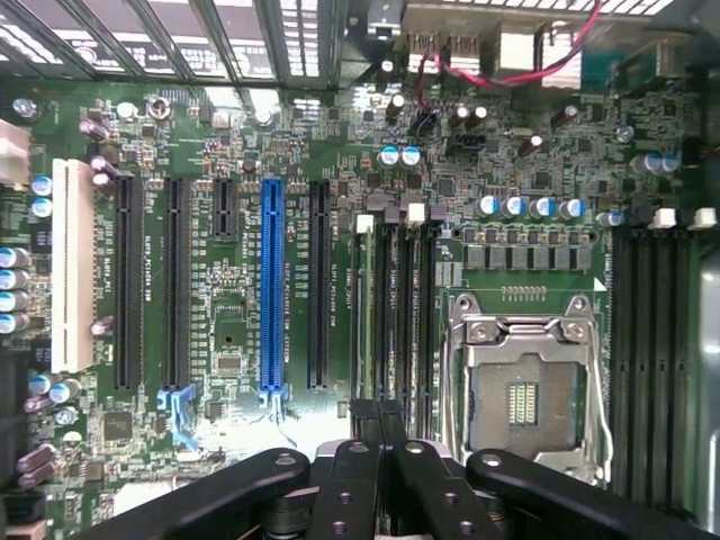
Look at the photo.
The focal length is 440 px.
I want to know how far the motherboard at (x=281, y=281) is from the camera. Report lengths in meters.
I'd estimate 0.196 meters.

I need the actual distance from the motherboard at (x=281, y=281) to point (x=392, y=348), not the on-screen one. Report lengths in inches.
I'd say 2.3 inches.

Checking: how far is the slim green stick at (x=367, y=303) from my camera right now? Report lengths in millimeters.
Approximately 200 millimeters.

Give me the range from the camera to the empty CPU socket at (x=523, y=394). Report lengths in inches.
Around 8.1 inches.

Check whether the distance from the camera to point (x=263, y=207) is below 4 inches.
No

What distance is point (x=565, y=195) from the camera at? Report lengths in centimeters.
It's 21.0 centimeters away.

